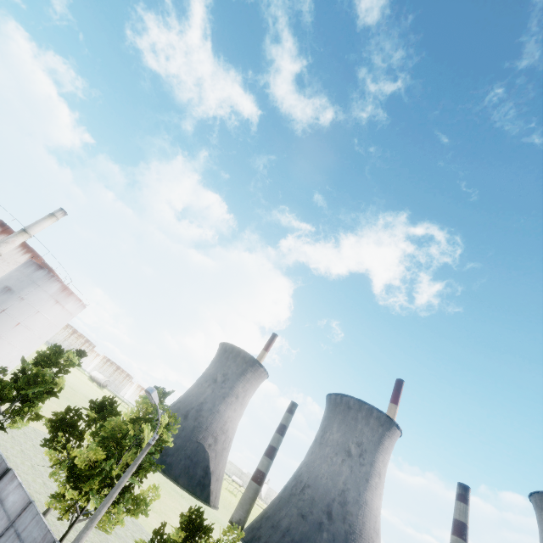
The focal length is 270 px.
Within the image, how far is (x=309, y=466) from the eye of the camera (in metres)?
76.0

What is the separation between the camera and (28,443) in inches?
1271

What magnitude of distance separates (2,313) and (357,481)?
279ft

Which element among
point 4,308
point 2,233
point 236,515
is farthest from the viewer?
point 236,515

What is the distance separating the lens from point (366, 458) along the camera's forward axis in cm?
7406

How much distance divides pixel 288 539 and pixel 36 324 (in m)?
69.2

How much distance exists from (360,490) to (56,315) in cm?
8042

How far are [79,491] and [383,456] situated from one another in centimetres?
8590

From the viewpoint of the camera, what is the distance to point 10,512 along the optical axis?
13.2 meters

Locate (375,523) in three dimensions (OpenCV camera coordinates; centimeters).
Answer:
(2574, 6231, 6725)

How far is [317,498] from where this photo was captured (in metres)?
67.5

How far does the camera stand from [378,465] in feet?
245

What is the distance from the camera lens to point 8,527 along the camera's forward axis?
41.9ft

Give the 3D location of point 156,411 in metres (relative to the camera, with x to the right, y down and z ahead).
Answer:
(-7.79, 9.45, 18.39)

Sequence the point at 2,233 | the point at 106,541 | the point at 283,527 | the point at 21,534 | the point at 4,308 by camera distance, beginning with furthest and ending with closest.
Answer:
the point at 2,233 > the point at 283,527 > the point at 4,308 > the point at 106,541 > the point at 21,534

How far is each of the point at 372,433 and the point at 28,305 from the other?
3416 inches

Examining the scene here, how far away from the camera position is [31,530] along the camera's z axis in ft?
40.9

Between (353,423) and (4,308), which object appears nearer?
(4,308)

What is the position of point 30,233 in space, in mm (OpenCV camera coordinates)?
(-39091, -6114, 43969)

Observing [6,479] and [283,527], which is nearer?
[6,479]

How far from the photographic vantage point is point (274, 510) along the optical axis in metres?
69.3

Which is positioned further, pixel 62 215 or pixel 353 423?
pixel 353 423

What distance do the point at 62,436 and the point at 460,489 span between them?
95260 millimetres
